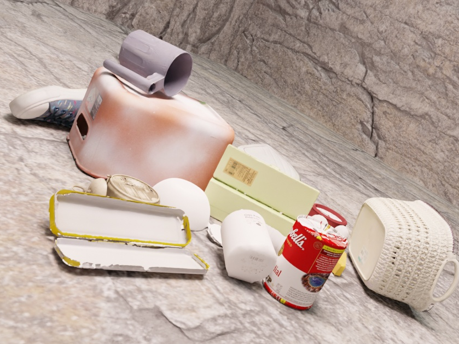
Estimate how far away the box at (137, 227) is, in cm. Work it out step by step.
Endpoints: (55, 249), (208, 264)
Real span ≈ 20.4 cm
Apparent span = √((208 − 55)² + (264 − 249)²) = 154 px
Focal length ≈ 500 px
Distance = focal length × real span / apparent span = 500 × 20.4 / 154 = 66.2 cm
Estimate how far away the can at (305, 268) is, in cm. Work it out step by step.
Endpoints: (324, 218), (278, 301)
Real span ≈ 14.4 cm
Apparent span = √((324 − 278)² + (301 − 218)²) = 95 px
Distance = focal length × real span / apparent span = 500 × 14.4 / 95 = 75.8 cm
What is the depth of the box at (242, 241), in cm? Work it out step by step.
Endpoints: (230, 213), (261, 280)
Real span ≈ 11.7 cm
Apparent span = √((261 − 230)² + (280 − 213)²) = 74 px
Distance = focal length × real span / apparent span = 500 × 11.7 / 74 = 79.1 cm
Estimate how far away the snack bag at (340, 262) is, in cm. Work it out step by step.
Endpoints: (346, 253), (333, 274)
Real span ≈ 4.9 cm
Apparent span = √((346 − 333)² + (274 − 253)²) = 25 px
Distance = focal length × real span / apparent span = 500 × 4.9 / 25 = 98.0 cm
